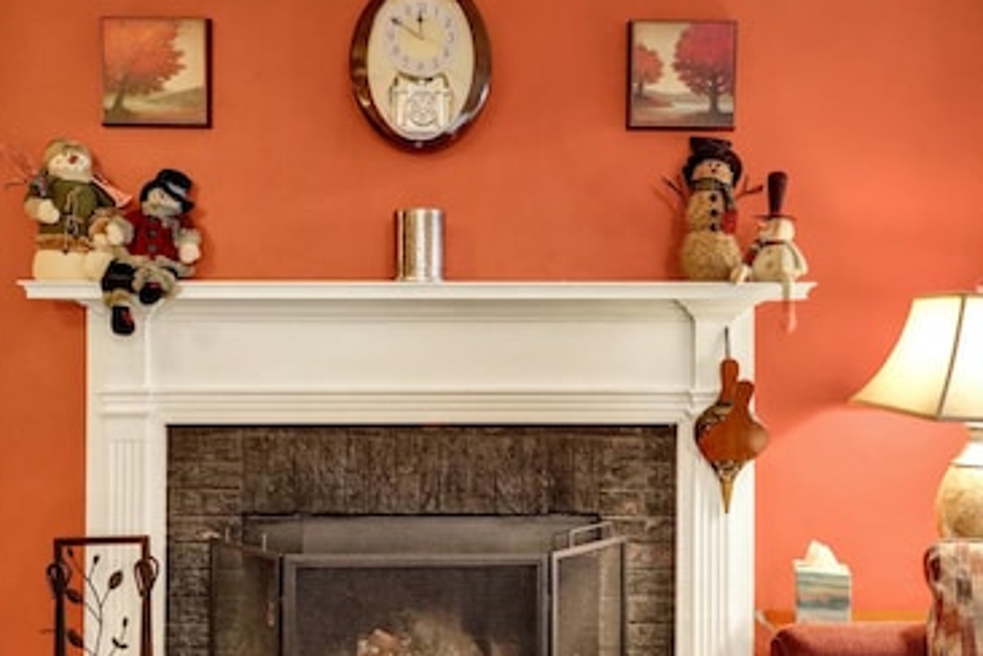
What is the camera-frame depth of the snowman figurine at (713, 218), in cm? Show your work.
Edges: (713, 136), (712, 282)
Actual size across the line of sight ~ 36.4 cm
Size in the image = sqrt((713 - 712)**2 + (282 - 136)**2) = 146 px
Focal length ~ 960 px
Depth = focal length * actual size / size in the image = 960 * 36.4 / 146 = 239.3 cm
